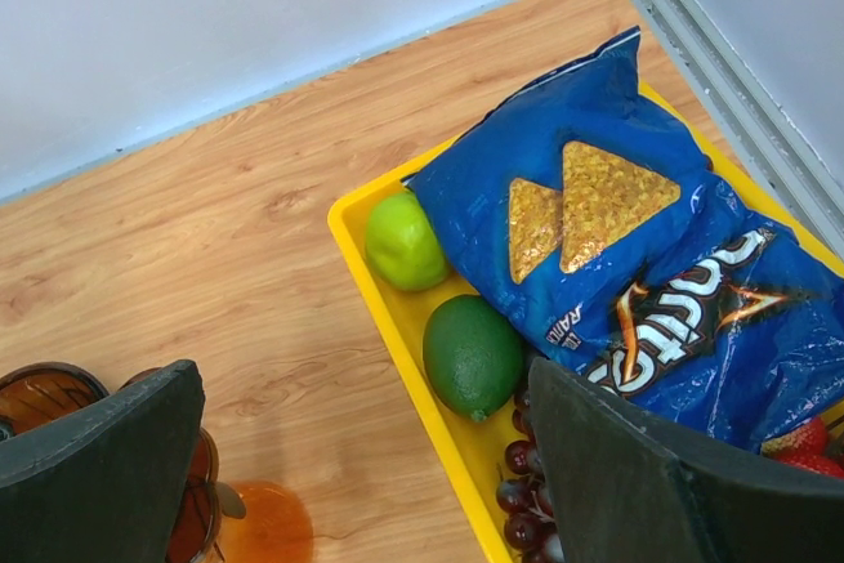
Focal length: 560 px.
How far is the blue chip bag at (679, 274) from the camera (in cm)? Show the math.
Physical size ≈ 23.6 cm
Edge pixels: (499, 107), (825, 409)
Apparent size = √((825 - 499)² + (409 - 107)²) = 444 px
Distance = focal length · physical size / apparent size = 560 · 23.6 / 444 = 29.8 cm
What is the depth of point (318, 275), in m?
0.480
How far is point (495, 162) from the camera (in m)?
0.333
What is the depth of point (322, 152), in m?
0.543
